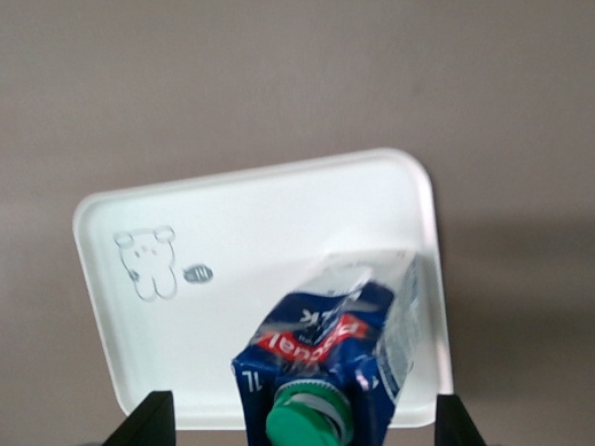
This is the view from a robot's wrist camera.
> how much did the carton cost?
can't tell from the photo
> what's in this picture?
a white tray with a cartoon drawing on it sits on a plain brownish-grey surface, with a blue and white carton with a green cap on the tray and dark gripper fingers at the bottom edge.
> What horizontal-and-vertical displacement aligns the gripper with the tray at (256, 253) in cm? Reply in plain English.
The move is 5.4 cm to the left and 2.9 cm up.
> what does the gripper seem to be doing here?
picking up or placing a carton
